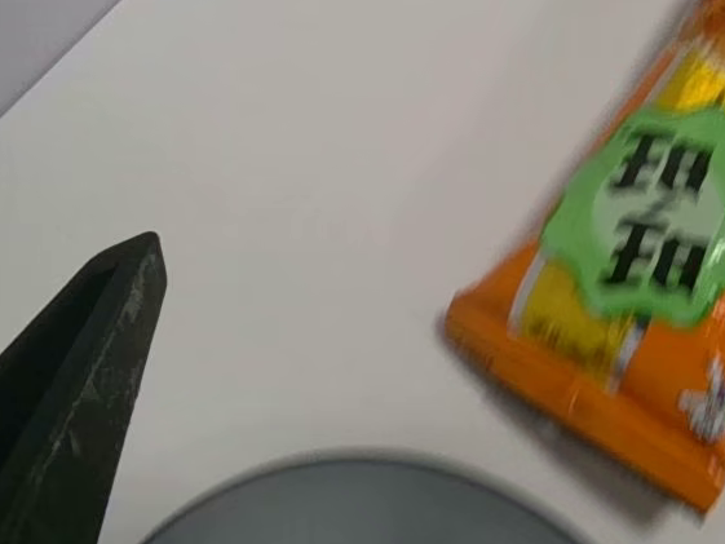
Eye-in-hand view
Input: In this picture, how far from the camera is the spot at 367,12?
Output: ~0.389 meters.
Input: I need the actual distance from the spot at 637,508 to the spot at 467,295, not the on-screen one.
Output: ~0.092 meters.
Input: Any idea how far the spot at 367,12 is from the spot at 142,389?
Output: ~0.198 meters.
Input: How far does the spot at 588,208 lie from the point of view of this shot?
Output: ~0.272 meters.
Input: Can you tell how far the spot at 467,295 is from the camera?
Output: ~0.297 meters.
Input: Can you tell how far the spot at 142,389 is from the camera?
Output: ~0.350 meters.
Input: Report the depth value at the spot at 637,508.
Output: ~0.274 meters.
Input: Report the depth value at the spot at 630,119.
Output: ~0.285 meters.
